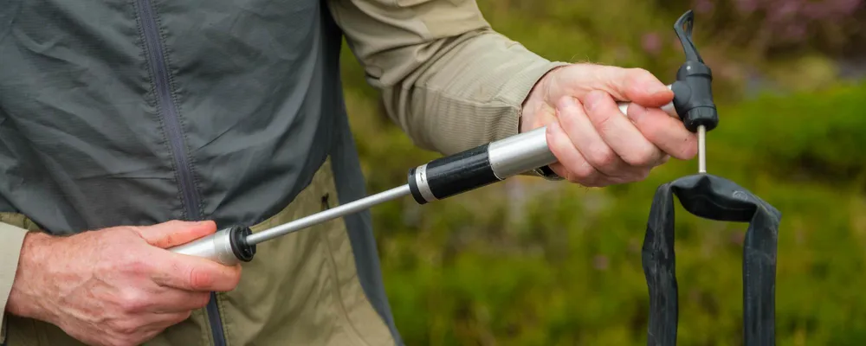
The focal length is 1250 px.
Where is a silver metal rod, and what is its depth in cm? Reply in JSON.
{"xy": [328, 215], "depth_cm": 75.4}
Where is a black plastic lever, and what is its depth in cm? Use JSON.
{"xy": [693, 82], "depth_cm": 70.8}
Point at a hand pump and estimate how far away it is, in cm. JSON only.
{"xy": [478, 162], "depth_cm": 74.9}
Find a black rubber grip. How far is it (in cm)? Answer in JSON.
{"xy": [455, 174], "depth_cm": 75.8}
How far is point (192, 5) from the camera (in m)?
0.780
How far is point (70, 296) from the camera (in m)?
0.770
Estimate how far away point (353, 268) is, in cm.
91.0
